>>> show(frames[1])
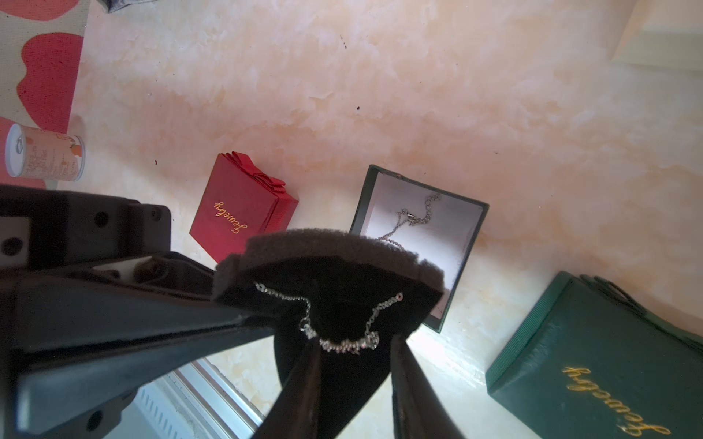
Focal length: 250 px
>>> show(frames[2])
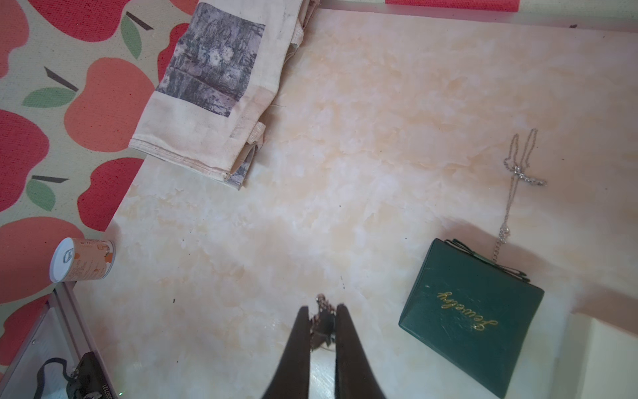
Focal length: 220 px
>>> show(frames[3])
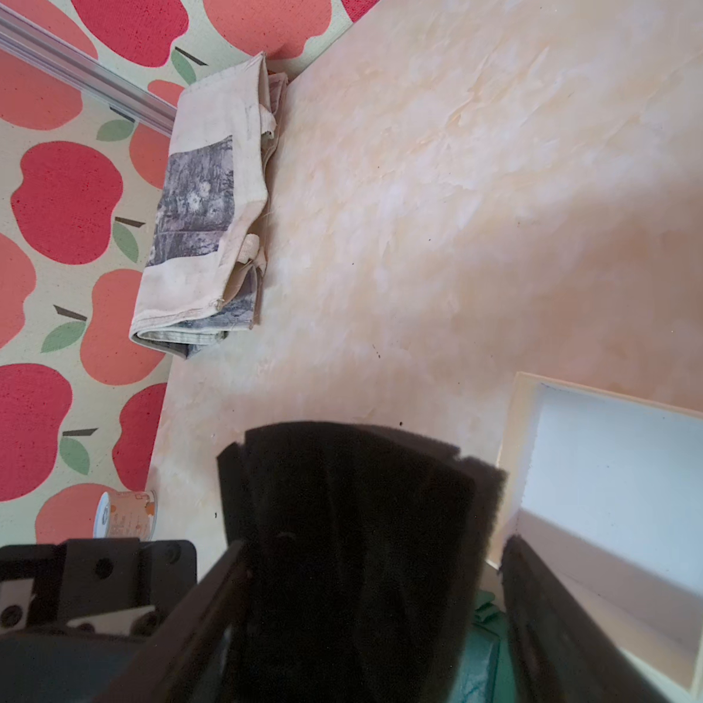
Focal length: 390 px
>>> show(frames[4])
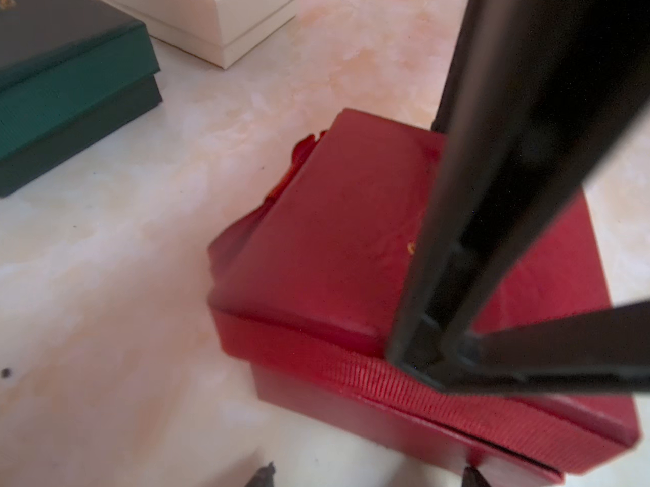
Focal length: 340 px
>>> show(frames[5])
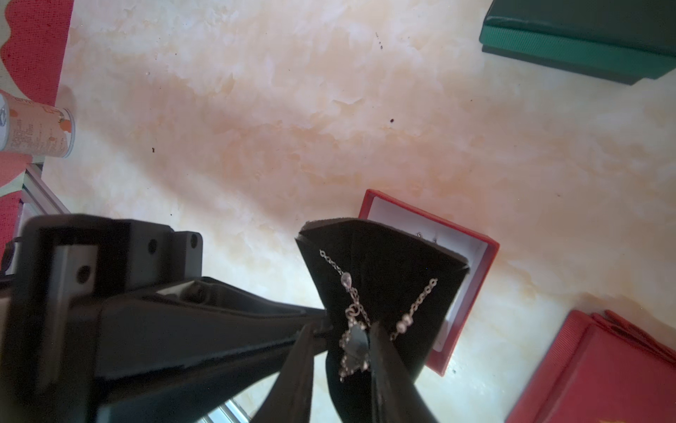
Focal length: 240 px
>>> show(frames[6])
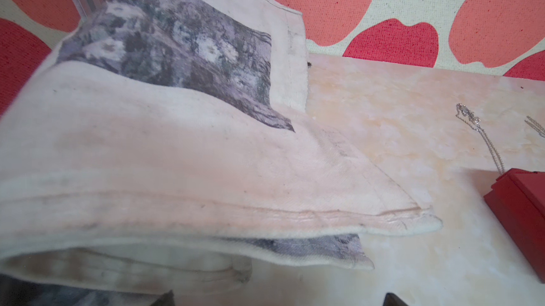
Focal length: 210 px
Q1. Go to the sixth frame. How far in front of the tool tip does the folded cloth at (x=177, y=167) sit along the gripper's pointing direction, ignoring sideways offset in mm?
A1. The folded cloth at (x=177, y=167): 18 millimeters.

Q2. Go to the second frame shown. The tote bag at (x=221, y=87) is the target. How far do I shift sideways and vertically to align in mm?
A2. 168 millimeters left and 69 millimeters up should do it.

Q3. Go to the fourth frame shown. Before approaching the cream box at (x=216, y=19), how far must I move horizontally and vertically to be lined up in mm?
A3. I'd say 76 millimeters left and 124 millimeters up.

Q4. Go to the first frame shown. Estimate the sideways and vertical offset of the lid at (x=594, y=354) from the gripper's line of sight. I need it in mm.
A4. That's 129 millimeters right and 35 millimeters down.

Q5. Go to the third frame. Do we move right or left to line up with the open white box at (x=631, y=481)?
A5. Easy: right.

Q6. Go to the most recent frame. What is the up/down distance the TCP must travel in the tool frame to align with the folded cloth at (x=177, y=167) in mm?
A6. Shift 53 millimeters up to line up.

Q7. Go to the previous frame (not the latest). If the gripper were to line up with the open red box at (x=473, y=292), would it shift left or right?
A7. right

